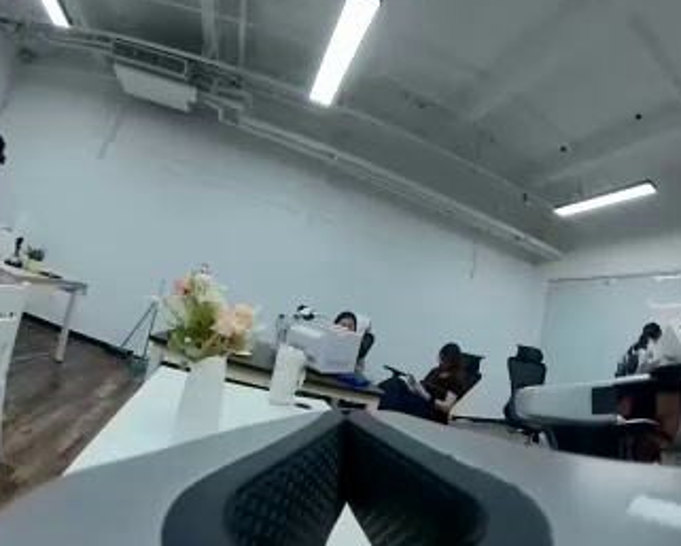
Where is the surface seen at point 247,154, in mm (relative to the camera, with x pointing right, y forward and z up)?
(-1121, 3609, 1412)

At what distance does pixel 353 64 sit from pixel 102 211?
3.23 m

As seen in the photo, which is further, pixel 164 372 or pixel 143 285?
pixel 143 285

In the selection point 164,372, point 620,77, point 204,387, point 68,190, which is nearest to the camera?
point 204,387

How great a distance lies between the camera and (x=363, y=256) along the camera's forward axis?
13.050 feet

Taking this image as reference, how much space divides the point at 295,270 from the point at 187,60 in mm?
2483

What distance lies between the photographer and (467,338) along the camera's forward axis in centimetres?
435.9

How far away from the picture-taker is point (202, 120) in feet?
11.33

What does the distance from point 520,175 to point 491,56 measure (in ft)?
7.55

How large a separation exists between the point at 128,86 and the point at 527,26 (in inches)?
158.33

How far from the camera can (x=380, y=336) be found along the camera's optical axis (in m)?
3.96

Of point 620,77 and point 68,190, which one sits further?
point 68,190

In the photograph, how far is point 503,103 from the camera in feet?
10.29

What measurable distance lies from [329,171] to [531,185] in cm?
317.3

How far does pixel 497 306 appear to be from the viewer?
458.3 centimetres

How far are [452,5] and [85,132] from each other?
4.09 meters

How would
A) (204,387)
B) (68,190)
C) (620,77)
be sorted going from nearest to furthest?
(204,387), (620,77), (68,190)

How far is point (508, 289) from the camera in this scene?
15.373ft

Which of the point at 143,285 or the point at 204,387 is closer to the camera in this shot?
the point at 204,387

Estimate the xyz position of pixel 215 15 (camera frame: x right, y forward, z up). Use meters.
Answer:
(-1.141, 2.289, 2.286)

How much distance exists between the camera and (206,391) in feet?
1.62

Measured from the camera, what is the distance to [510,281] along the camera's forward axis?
15.454ft

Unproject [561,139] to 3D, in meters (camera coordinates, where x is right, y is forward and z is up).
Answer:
(2.777, 3.353, 1.669)
